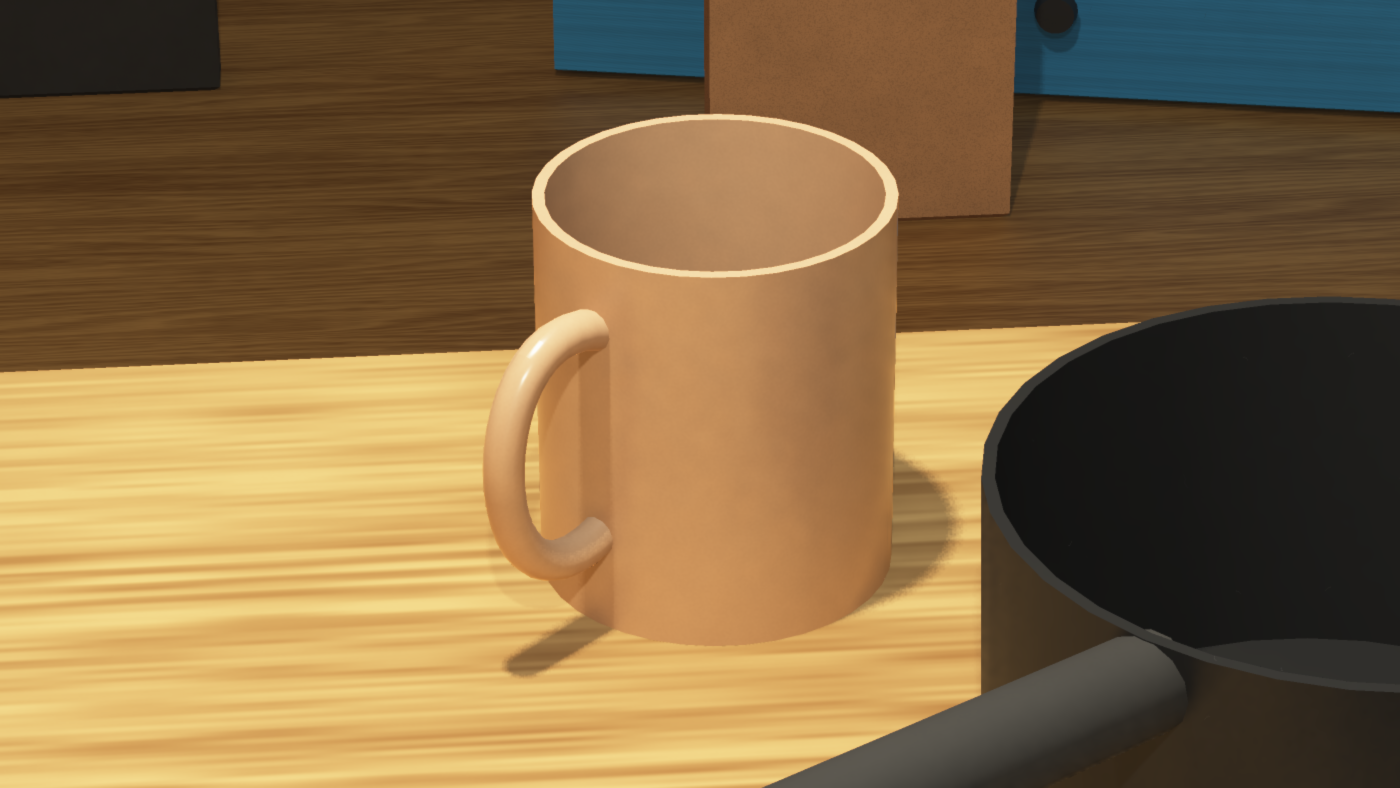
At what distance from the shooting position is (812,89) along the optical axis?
2588 millimetres

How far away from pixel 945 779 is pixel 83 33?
2.033m

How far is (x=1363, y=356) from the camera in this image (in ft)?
3.320

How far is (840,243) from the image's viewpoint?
108.0 cm

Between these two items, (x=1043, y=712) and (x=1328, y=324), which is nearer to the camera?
(x=1043, y=712)

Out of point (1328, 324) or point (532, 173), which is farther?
point (532, 173)

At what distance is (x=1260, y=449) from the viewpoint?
1.023 meters

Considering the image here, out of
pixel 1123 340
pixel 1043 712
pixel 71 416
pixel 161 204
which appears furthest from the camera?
pixel 161 204

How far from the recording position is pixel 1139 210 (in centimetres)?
265.1

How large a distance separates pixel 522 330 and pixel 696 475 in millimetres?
1493

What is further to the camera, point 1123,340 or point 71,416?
point 71,416

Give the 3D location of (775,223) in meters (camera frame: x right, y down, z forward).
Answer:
(0.019, -0.043, 1.090)

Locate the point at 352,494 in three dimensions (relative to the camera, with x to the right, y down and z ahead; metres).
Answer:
(-0.090, 0.026, 1.119)

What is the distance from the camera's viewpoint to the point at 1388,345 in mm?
1010

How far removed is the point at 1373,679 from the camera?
1.032 metres

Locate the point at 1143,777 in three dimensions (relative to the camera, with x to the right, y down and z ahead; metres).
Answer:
(0.092, 0.080, 0.895)

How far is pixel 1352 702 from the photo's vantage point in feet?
2.832

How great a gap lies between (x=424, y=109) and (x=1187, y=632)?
1783mm

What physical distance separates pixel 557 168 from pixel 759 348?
0.078m

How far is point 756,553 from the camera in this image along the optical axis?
1.043 metres

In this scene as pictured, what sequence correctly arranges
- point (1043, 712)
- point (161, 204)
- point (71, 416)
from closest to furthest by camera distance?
1. point (1043, 712)
2. point (71, 416)
3. point (161, 204)

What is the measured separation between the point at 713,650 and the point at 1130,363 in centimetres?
13.1

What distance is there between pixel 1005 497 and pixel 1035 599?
6.2cm
